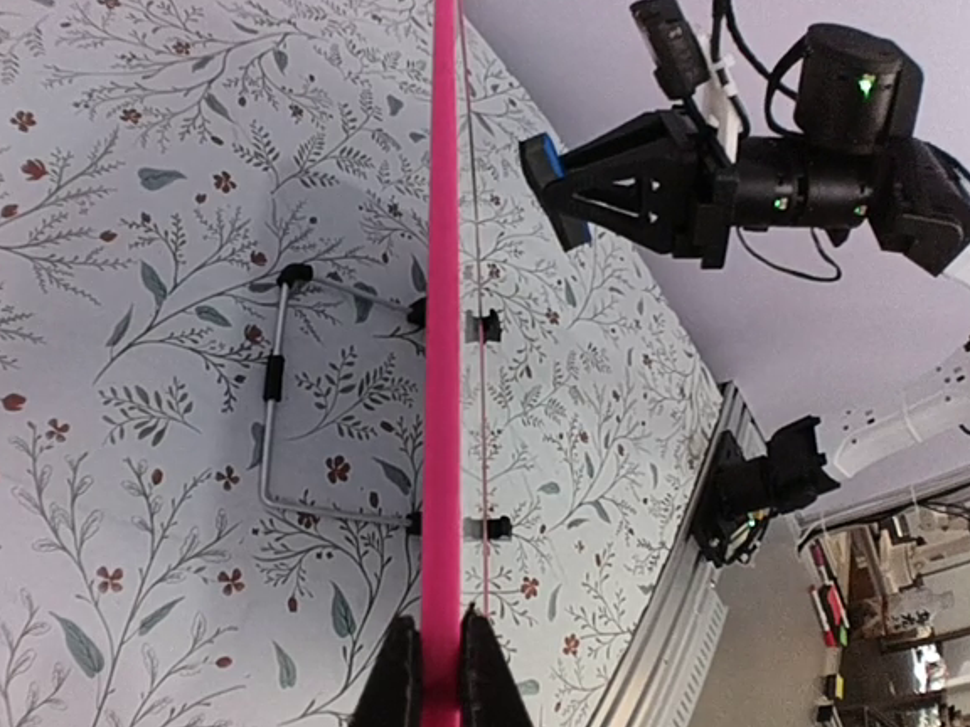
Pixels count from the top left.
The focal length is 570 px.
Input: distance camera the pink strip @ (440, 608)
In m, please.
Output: 0.085 meters
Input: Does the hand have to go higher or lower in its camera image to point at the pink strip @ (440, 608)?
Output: up
